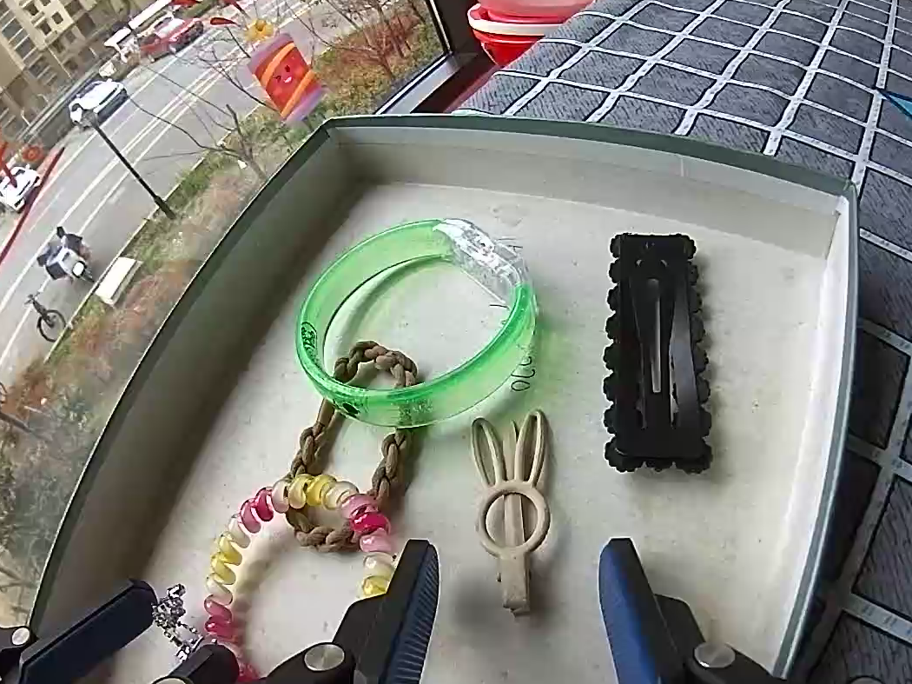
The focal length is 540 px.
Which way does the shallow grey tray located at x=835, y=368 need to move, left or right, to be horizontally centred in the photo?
left
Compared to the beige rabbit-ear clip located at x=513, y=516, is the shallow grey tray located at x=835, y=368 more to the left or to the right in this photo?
right
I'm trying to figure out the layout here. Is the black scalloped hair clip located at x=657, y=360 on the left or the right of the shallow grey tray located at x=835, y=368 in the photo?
left
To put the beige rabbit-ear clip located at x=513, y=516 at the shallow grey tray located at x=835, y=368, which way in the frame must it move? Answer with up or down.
up
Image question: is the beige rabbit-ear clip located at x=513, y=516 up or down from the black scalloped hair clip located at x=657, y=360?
down
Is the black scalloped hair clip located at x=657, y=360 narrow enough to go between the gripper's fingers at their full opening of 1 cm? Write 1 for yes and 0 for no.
0
